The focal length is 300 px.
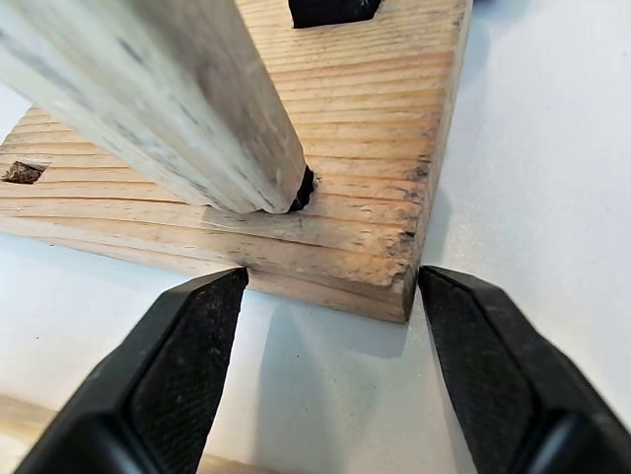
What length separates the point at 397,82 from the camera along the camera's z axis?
0.344 ft

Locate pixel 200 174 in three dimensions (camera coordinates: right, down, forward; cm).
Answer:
(-3.1, -2.0, 7.5)

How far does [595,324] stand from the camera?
91 millimetres

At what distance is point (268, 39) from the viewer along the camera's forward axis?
140 millimetres

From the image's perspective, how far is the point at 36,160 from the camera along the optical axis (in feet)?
0.498

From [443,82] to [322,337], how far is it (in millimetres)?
97

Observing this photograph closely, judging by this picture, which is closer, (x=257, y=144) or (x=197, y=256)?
(x=257, y=144)

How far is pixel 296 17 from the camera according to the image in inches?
5.54

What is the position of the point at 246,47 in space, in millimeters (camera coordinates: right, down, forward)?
(-16, -44, 63)

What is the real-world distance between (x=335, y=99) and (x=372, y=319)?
81 millimetres

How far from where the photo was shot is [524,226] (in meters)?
0.111

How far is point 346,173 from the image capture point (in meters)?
0.093

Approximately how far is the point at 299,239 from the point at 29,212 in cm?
13.3

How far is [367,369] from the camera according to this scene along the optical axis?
101 mm

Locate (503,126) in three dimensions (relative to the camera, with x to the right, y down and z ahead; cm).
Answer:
(8.0, -5.7, 13.3)

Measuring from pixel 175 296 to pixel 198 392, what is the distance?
0.073 feet

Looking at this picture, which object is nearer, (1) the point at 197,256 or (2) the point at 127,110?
(2) the point at 127,110

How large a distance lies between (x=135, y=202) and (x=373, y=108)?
0.309 ft

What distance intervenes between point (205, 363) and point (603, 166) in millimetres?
154

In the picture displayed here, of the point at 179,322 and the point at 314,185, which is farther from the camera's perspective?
the point at 314,185

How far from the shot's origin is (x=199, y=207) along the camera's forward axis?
0.103 metres
